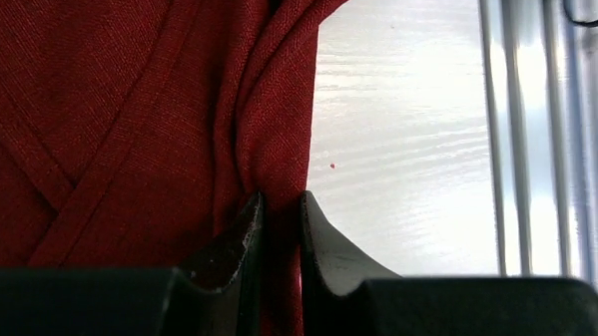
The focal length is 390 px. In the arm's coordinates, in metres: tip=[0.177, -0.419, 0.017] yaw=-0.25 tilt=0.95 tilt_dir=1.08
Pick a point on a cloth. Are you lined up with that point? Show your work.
Cloth: pixel (274, 91)
Going straight down, the gripper lands at: (279, 201)
Offset right in the image ≈ -0.003 m
Offset up in the image ≈ 0.040 m
Image right, in the arm's axes = (cos(yaw), sin(yaw)) = (cos(-0.25), sin(-0.25)) = (0.969, -0.247)
Image up, in the arm's axes = (-sin(yaw), cos(yaw)) = (0.247, 0.969)
Move = offset right · image right + offset up · image up = -0.003 · (0.969, -0.247) + 0.040 · (0.247, 0.969) = (0.007, 0.040) m
Goal = tip + move = (0.177, -0.419) + (0.007, 0.040) = (0.184, -0.379) m
Length of the move = √(0.007² + 0.040²) = 0.041 m
Lined up (within 0.02 m)? 0.041 ≥ 0.02, so no
